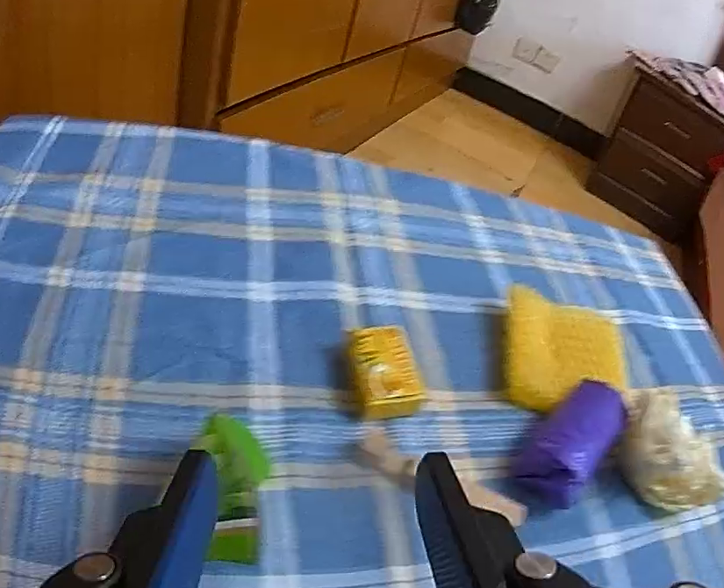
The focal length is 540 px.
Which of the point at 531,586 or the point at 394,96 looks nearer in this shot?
the point at 531,586

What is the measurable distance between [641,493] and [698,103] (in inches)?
68.63

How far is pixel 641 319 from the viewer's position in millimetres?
355

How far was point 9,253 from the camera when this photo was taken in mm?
240

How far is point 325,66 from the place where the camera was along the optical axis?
3.454 ft

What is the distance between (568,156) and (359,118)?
41.50 inches

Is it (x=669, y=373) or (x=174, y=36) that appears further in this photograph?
(x=174, y=36)

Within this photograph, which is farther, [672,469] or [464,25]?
[464,25]

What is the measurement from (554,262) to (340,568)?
0.27m

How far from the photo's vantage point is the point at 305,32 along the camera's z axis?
913mm

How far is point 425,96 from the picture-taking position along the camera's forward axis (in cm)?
189.4

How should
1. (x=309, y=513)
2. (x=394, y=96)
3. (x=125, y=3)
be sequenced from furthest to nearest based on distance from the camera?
(x=394, y=96) > (x=125, y=3) > (x=309, y=513)

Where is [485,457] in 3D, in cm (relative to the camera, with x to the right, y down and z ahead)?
(5.7, 7.4, 23.5)

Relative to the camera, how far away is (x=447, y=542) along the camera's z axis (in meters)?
0.09

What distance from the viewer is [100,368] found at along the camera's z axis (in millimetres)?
212

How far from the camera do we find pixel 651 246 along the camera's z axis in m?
0.45

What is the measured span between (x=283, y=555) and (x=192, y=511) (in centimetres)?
10.2

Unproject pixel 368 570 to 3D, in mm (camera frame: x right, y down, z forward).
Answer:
(4, 102, 183)

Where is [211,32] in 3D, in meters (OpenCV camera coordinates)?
(-0.220, -0.398, 0.724)

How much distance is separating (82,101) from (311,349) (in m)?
0.61

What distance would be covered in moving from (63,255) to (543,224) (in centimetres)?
33.8

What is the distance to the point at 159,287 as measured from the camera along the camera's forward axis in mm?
254

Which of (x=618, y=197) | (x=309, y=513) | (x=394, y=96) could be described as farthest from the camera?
(x=618, y=197)
